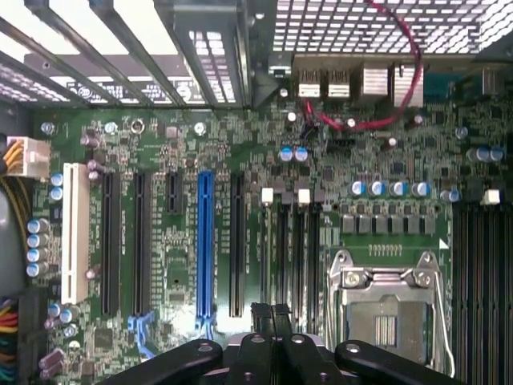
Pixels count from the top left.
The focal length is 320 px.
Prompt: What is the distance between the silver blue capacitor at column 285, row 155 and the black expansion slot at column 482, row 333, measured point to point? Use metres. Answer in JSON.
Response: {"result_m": 0.171}

